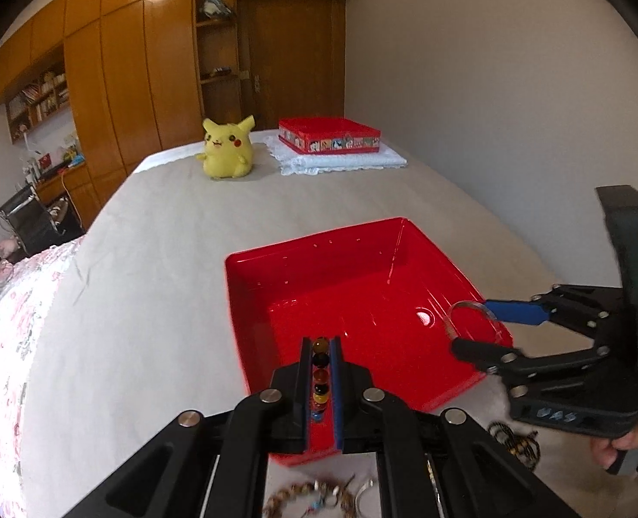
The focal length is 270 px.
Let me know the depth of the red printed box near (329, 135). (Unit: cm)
Somewhere near 64.5 centimetres.
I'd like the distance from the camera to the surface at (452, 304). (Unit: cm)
About 29.2 centimetres from the camera.
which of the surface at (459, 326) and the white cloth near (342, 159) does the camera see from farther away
Probably the white cloth near (342, 159).
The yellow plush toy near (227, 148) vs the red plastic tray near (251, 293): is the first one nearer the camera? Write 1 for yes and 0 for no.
0
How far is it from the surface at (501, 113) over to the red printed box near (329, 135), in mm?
Around 855 millimetres.
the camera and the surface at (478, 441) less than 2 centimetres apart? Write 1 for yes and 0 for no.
0
